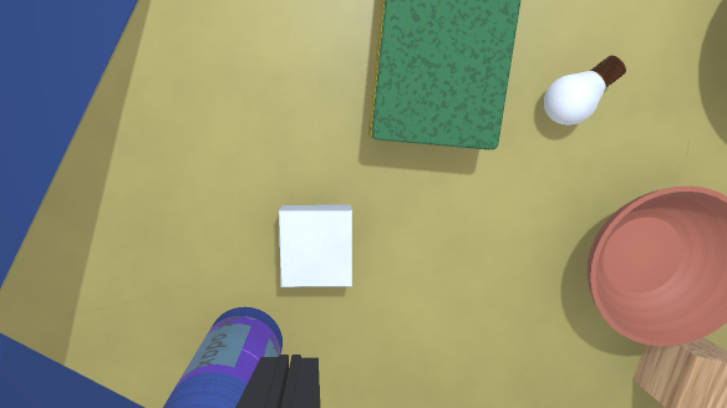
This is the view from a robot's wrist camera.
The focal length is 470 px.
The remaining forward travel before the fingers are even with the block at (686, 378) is 6.4 inches.
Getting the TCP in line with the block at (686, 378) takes 8.6 inches right and 3.3 inches down.
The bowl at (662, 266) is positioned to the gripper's right.
